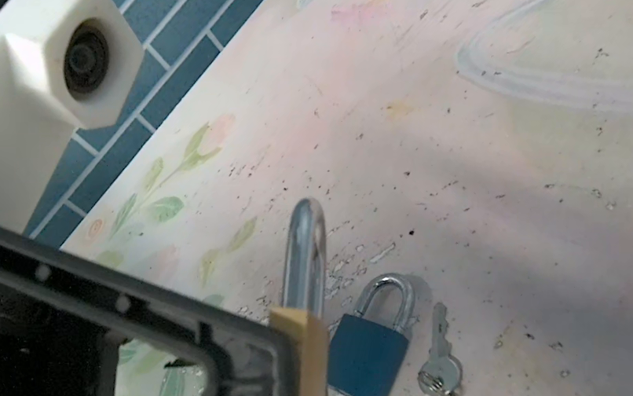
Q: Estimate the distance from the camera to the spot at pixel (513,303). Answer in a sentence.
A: I'd say 24.1 cm.
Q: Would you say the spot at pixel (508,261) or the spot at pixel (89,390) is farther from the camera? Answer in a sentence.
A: The more distant is the spot at pixel (508,261).
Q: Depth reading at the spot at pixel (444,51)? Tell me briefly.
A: Looks like 36.4 cm.
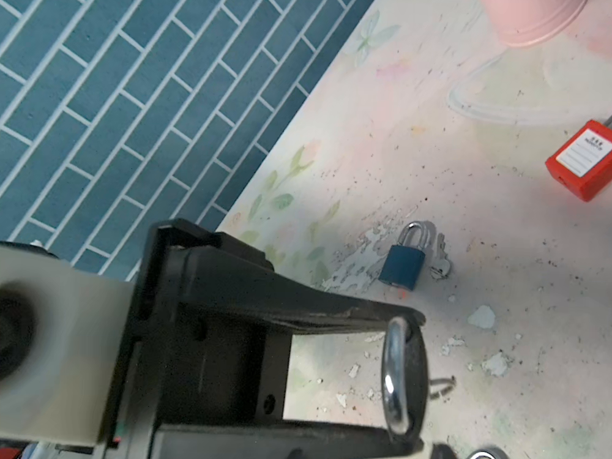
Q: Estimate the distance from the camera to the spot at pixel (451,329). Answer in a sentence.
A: I'd say 31.6 cm.
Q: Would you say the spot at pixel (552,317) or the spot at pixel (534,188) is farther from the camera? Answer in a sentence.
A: The more distant is the spot at pixel (534,188).
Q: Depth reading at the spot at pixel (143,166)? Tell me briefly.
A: Looks like 69.6 cm.
